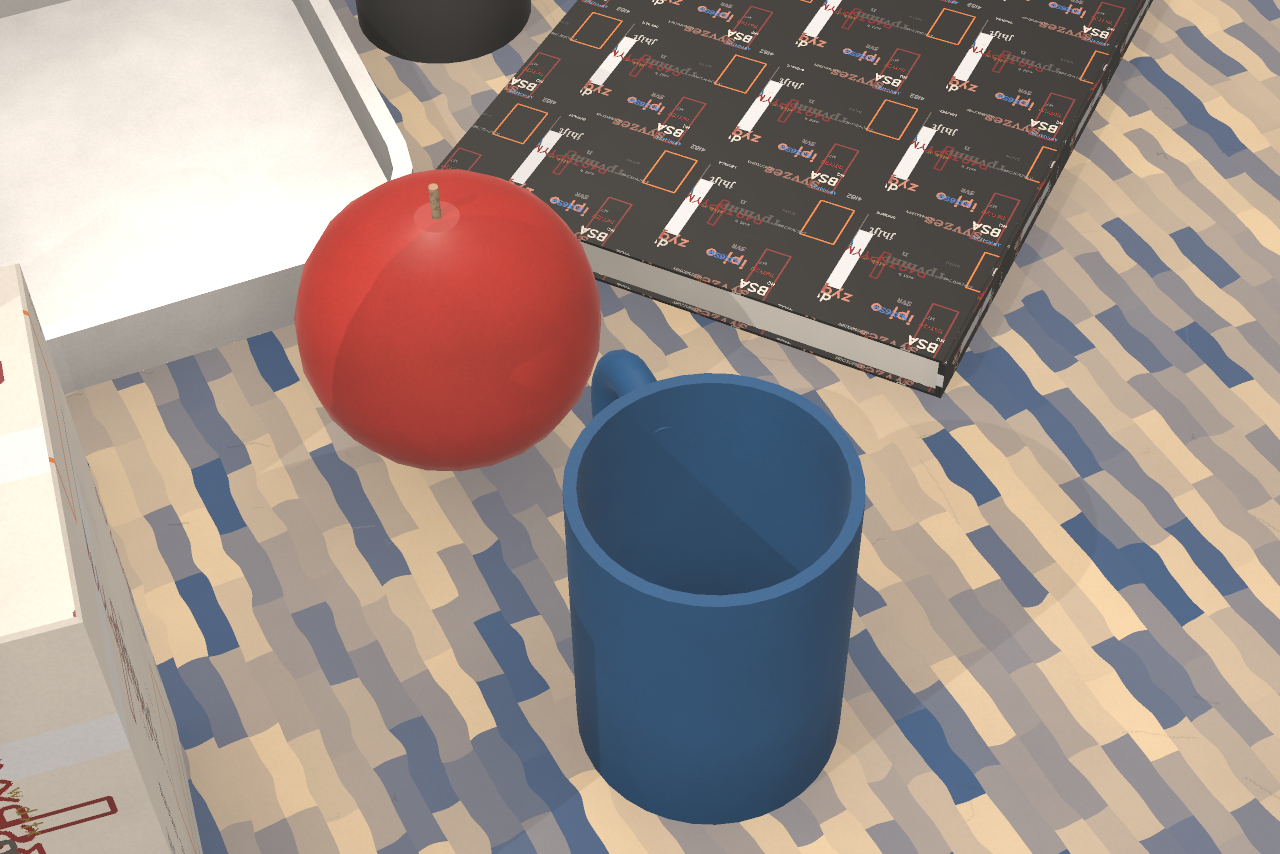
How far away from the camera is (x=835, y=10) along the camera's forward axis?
2.177 ft

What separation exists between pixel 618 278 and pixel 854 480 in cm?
18.3

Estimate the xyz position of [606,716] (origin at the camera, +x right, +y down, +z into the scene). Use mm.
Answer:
(-8, 67, 464)

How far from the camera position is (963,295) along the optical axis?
575mm

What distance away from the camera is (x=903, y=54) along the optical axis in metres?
0.648

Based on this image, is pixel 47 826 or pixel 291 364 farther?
pixel 291 364

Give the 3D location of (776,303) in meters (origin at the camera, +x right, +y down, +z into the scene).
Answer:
(0.039, -0.035, 0.574)

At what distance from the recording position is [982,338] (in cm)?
58.4

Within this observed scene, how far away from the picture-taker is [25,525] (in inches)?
13.26

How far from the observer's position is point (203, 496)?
54.8cm

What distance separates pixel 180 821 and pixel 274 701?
0.254 ft

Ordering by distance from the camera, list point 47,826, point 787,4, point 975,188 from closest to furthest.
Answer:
point 47,826
point 975,188
point 787,4

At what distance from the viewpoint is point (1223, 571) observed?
1.730 feet

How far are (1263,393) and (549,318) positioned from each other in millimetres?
210

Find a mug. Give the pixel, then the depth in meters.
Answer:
(709,524), 0.493 meters

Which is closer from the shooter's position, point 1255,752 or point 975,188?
point 1255,752

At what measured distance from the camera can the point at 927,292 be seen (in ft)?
1.889

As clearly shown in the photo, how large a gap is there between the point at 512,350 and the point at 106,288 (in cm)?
16.0
